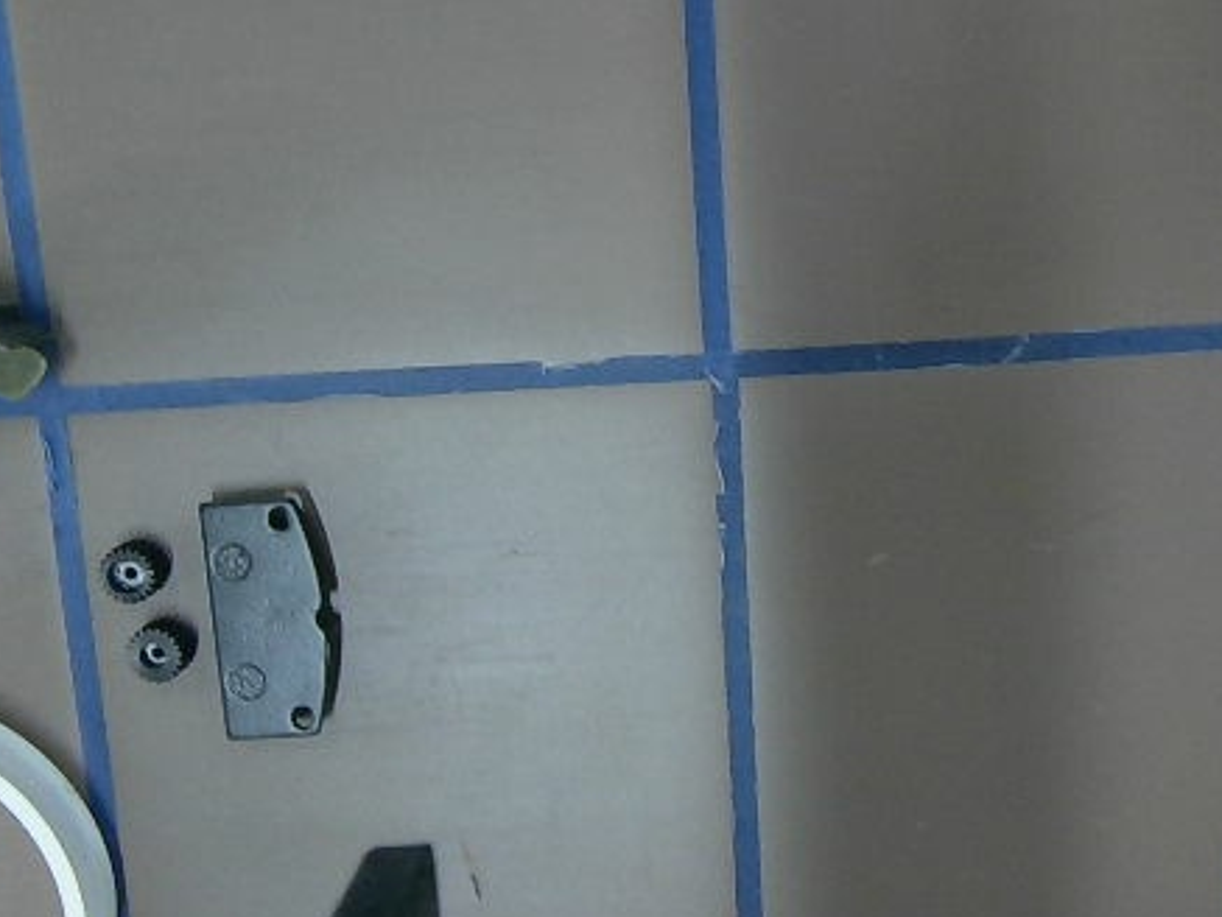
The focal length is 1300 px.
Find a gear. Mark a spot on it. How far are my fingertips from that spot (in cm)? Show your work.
Where the fingertips would meet: pixel (824, 867), depth ≈ 16.0 cm
Gear: pixel (135, 566), depth ≈ 46.2 cm
Ahead = object depth - fingertip depth = 46.2 - 16.0 = 30.2 cm
Right of the fingertips ≈ -22.2 cm
Down from the fingertips ≈ 0.1 cm
Total distance = sqrt(ahead^2 + right^2 + down^2) = sqrt(30.2^2 + (-22.2)^2 + 0.1^2) = 37.5 cm
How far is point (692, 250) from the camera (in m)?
0.449
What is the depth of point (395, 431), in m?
0.461
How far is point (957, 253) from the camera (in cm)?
44.8
